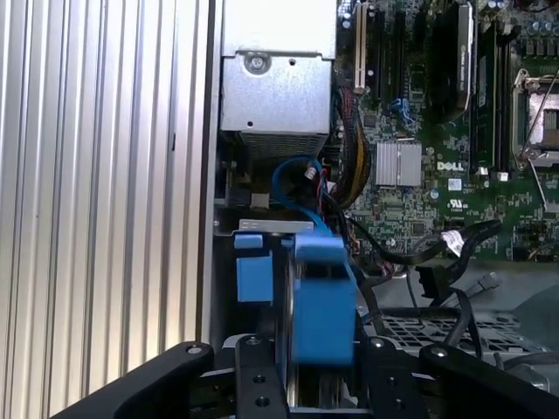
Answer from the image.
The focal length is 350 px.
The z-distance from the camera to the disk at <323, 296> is 113 millimetres.
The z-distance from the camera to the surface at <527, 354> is 231 millimetres.
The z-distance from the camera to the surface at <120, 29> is 365 millimetres.
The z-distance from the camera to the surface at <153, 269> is 362 millimetres.
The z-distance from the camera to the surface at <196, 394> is 102 millimetres.
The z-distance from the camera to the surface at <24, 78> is 363 millimetres.
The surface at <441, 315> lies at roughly 322 millimetres from the camera.
